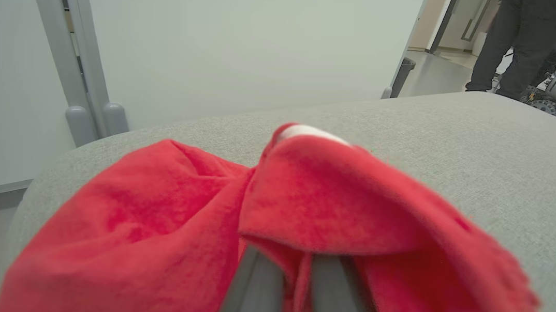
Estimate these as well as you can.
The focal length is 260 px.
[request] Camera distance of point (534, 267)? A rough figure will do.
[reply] 7 in.
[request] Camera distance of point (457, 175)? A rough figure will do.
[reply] 10 in.
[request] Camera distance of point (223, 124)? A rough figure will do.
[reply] 12 in.
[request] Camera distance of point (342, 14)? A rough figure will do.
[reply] 28 in.
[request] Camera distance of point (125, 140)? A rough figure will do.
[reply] 11 in.
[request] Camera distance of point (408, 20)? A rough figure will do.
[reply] 34 in.
